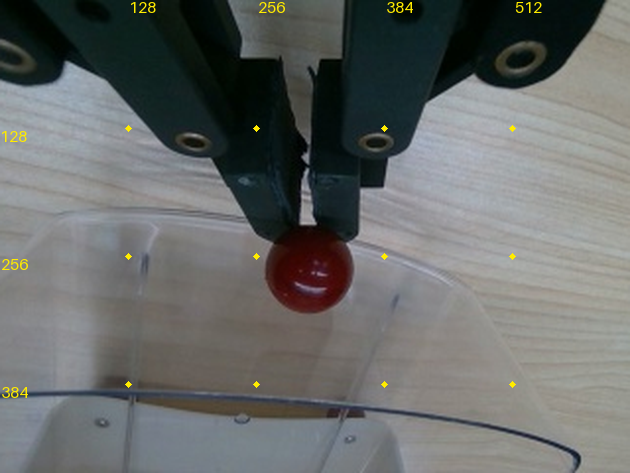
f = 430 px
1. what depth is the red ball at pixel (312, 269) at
About 9.3 cm
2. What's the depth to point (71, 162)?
About 12.3 cm
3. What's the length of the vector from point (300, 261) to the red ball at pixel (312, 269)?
About 0.3 cm
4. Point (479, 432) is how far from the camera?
About 21.7 cm
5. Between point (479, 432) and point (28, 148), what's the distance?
About 22.8 cm
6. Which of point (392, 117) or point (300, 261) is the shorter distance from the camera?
Point (392, 117)
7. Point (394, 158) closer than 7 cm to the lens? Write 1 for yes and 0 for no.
0
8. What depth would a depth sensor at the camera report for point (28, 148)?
About 12.0 cm
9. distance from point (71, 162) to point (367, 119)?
About 9.3 cm
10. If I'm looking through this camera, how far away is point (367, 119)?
About 6.8 cm
